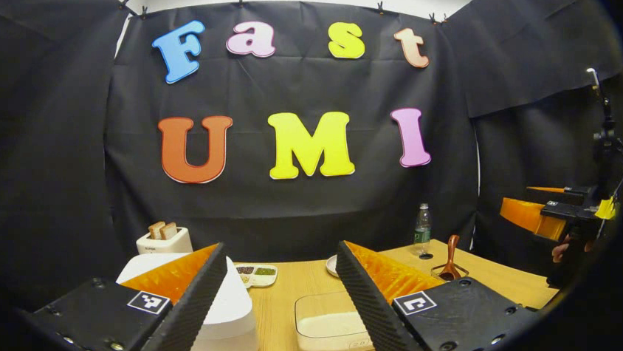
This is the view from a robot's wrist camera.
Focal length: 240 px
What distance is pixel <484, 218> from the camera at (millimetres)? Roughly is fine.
approx. 813 mm
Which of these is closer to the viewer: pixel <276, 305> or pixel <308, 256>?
pixel <276, 305>
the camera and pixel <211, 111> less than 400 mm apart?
nope
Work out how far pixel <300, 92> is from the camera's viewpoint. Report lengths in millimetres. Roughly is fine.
approx. 889 mm
